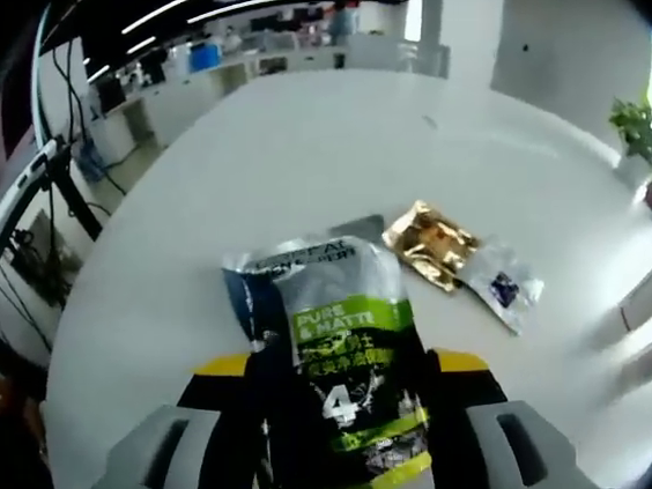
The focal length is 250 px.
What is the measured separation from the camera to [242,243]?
181 millimetres

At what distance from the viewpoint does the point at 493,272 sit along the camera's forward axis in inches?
5.86

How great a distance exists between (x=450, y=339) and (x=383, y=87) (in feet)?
1.95

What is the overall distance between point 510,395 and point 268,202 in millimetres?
235

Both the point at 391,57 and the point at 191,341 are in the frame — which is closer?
the point at 191,341

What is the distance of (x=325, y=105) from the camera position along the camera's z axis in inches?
15.63

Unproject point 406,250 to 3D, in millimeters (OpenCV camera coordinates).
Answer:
(57, 4, 167)

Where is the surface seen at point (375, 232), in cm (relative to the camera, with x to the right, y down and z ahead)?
(3.7, -0.9, 18.0)

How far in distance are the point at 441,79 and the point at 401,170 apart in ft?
2.59

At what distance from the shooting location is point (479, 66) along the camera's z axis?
1.64 metres

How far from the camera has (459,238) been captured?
0.562 ft

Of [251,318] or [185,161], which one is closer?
[251,318]

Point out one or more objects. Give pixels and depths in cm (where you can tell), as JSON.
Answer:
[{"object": "gold sachet", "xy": [431, 243], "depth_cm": 17.0}, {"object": "green-and-black pouch", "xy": [339, 393]}, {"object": "clear sachet", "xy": [501, 283]}, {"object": "counter", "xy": [287, 162], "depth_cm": 25.8}]

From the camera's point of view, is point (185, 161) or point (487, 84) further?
point (487, 84)

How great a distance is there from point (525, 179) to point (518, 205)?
0.08 meters

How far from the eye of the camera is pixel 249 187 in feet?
0.76

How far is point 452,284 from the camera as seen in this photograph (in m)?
0.15

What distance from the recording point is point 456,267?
0.15m
